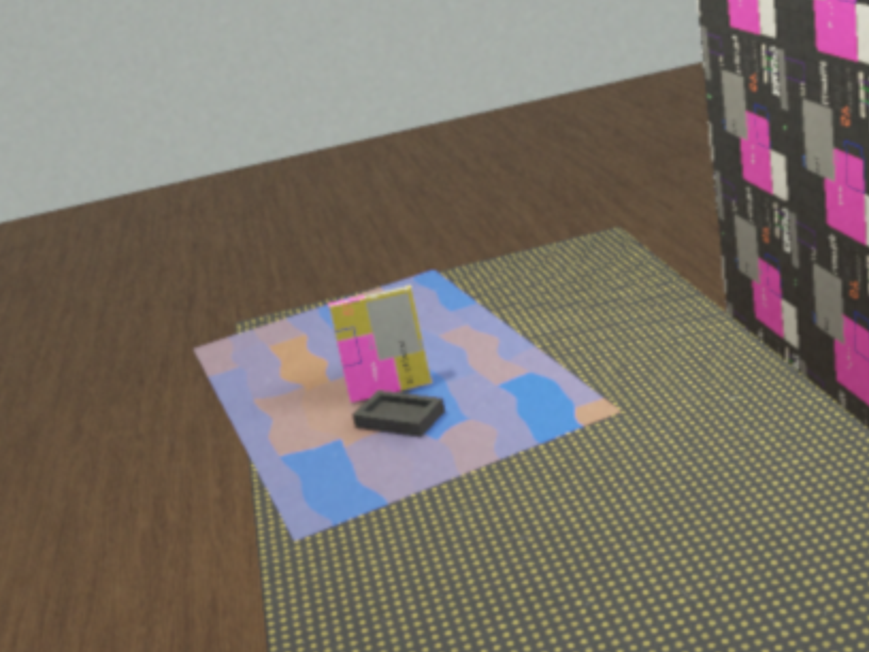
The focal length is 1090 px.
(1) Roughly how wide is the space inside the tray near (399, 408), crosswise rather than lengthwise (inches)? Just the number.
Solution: 1.3
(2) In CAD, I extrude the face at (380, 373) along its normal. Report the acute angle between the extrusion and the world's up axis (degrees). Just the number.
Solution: 74
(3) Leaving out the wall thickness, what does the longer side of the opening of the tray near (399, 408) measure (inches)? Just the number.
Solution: 2.4
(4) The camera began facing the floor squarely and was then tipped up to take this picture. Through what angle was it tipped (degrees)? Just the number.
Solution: 65
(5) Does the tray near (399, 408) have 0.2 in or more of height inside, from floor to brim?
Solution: Yep
